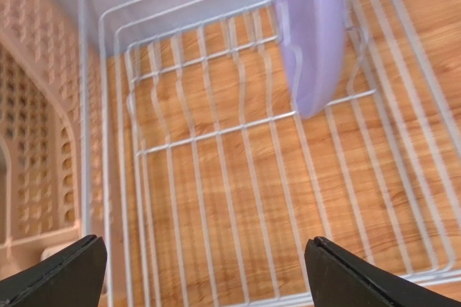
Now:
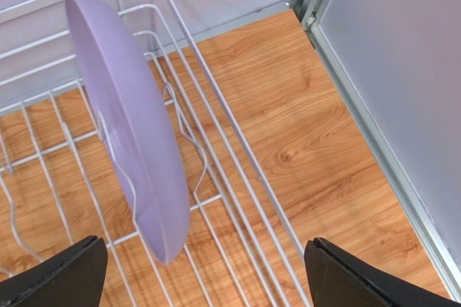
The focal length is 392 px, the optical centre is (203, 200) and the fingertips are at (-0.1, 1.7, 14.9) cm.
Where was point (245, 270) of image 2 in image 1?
[384, 159]
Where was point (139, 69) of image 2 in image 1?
out of view
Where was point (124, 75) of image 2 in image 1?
out of view
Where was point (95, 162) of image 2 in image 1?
[272, 61]
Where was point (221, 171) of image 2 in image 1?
[381, 76]
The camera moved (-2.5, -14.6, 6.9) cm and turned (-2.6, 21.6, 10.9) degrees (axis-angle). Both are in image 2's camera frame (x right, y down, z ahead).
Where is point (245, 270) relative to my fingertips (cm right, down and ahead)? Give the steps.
Match in image 1: (384, 159)
Lens distortion: small
Without the rotation = (384, 159) rotated by (2.6, -21.6, -10.9) degrees = (215, 128)
Disparity in y = 128 - 270 = -142 px
Pixels from centre = 128 - 200 = -72 px
Depth = (focal length * move down - pixels from centre * move ahead) / disparity = (392 * (-14.6) - (-72) * 6.9) / (-142) = (-5723.2 - (-496.8)) / (-142) = -5226.4 / (-142) = 36.8 cm
Right of the camera = (x - centre x) * depth / focal length = (245 - 203) * 36.8 / 392 = 3.9 cm
Down from the camera = (y - centre y) * depth / focal length = (270 - 200) * 36.8 / 392 = 6.6 cm
Offset = (right, down, depth) - fingertips = (3.9, 6.6, 36.8) - (-0.1, 1.7, 14.9) = (4.0, 4.9, 21.9) cm
Would closing now pinch that exact spot? no
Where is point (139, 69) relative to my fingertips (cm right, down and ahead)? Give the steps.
Match in image 1: out of view, so can't triangulate
Depth ≈ 20.0 cm
Right of the camera = (x - centre x) * depth / focal length = (139 - 203) * 20.0 / 392 = -3.3 cm
Down from the camera = (y - centre y) * depth / focal length = (69 - 200) * 20.0 / 392 = -6.7 cm
Offset = (right, down, depth) - fingertips = (-3.3, -6.7, 20.0) - (-0.1, 1.7, 14.9) = (-3.2, -8.4, 5.1) cm
Would closing now pinch that exact spot? no
